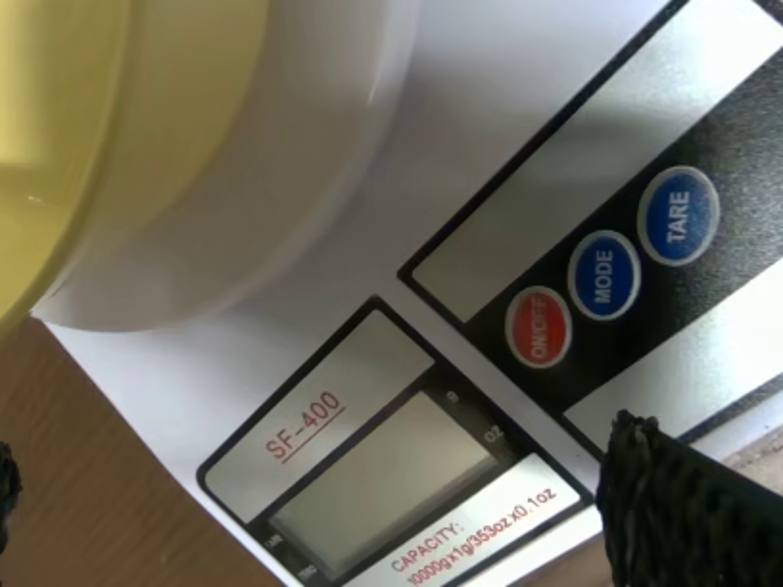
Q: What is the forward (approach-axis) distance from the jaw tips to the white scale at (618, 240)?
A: 1.9 cm
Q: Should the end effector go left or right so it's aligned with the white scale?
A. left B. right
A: B
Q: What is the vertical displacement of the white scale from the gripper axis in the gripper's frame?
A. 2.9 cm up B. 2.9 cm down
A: A
